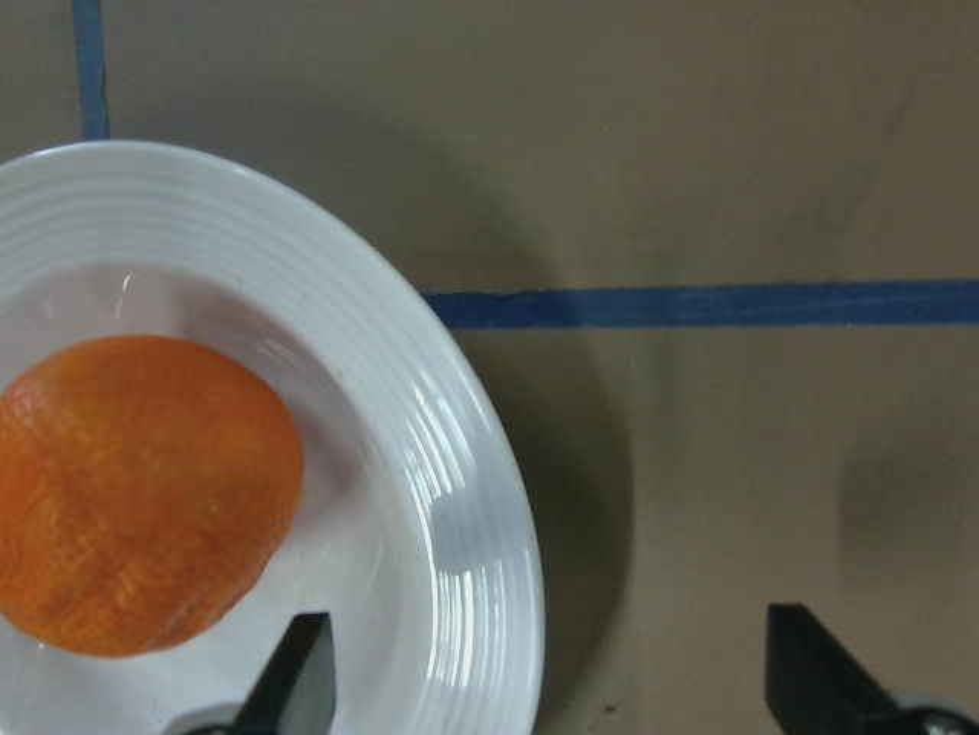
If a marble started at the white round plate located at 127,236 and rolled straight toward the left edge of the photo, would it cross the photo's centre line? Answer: no
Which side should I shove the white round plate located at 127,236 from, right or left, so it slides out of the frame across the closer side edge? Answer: right
